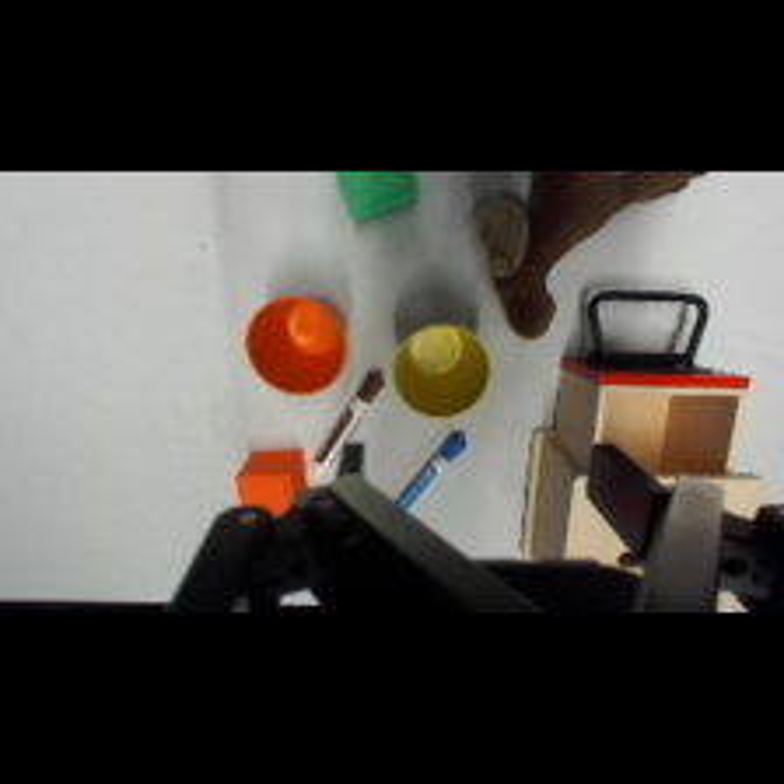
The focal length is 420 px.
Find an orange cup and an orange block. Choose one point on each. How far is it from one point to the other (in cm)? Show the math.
Orange cup: at (299, 348), depth ~ 40.8 cm
Orange block: at (267, 481), depth ~ 41.2 cm
Offset in the image plane ~ 13.3 cm
Depth offset = 41.2 - 40.8 = 0.4 cm
Total distance = sqrt(offset in the image plane**2 + depth offset**2) = sqrt(13.3**2 + 0.4**2) = 13.3 cm
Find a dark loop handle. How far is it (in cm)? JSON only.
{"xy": [600, 358], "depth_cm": 36.9}
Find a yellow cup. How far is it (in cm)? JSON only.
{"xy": [439, 372], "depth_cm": 41.8}
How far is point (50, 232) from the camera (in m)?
0.387
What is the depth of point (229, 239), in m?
0.385
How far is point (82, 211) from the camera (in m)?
0.380
